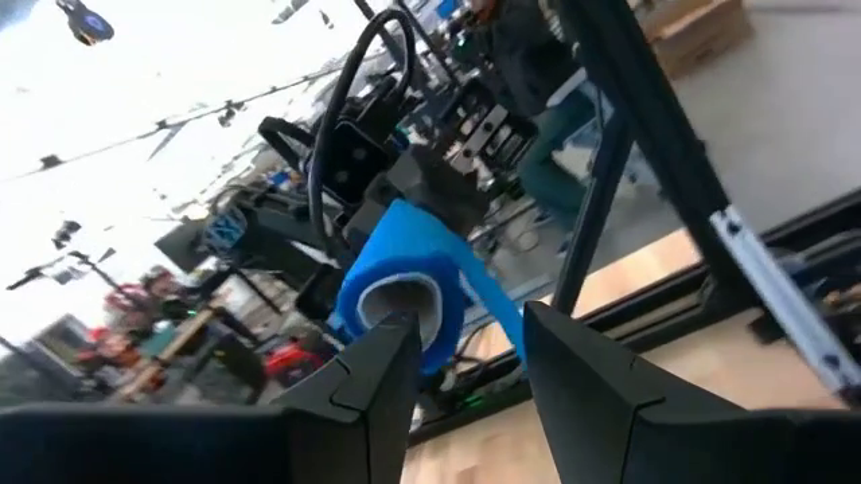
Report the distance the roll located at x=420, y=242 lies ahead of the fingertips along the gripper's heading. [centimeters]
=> approx. 5.1cm
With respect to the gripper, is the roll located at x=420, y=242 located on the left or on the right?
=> left
